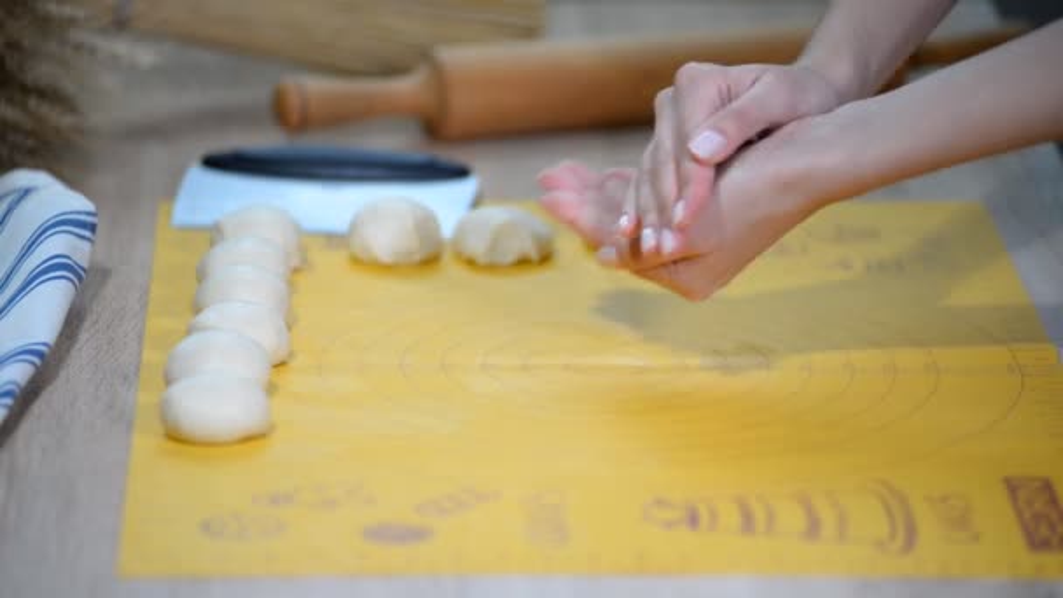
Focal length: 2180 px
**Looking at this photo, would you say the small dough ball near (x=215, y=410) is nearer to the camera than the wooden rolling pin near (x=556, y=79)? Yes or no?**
yes

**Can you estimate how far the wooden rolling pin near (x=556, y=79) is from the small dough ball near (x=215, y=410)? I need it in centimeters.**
44.6

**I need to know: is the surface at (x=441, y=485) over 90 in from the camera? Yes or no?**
no

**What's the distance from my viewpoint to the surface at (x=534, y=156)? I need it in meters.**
1.346

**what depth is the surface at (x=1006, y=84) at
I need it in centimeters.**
96.5

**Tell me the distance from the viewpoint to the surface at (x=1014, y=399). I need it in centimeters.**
103.4

